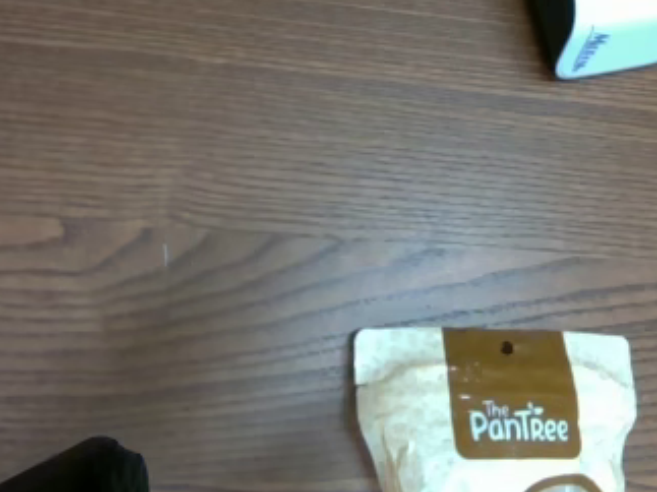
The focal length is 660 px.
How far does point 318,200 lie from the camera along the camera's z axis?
0.351 m

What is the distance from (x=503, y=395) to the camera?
31.0cm

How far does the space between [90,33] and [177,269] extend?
0.423ft

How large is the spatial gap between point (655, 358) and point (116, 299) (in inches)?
11.18

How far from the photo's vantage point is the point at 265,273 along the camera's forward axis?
34.3 cm

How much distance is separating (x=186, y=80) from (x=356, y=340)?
0.160m

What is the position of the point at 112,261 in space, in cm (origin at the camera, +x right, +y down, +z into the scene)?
(-10.1, 0.7, 34.0)

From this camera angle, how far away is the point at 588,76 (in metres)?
0.370

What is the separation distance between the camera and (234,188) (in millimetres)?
349

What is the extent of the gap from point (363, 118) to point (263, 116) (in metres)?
0.052

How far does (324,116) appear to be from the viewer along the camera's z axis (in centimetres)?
35.9

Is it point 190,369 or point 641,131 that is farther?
point 641,131

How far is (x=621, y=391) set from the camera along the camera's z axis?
0.328 m

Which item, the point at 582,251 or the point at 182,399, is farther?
the point at 582,251

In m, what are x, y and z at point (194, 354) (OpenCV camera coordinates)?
(-0.062, 0.052, 0.334)

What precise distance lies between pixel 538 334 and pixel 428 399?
7.5cm

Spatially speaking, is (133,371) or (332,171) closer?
(133,371)

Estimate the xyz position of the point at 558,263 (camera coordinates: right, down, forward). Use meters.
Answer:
(0.127, 0.010, 0.352)

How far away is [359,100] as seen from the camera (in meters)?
0.362

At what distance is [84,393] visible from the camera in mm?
329

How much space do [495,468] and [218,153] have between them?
20.6 centimetres
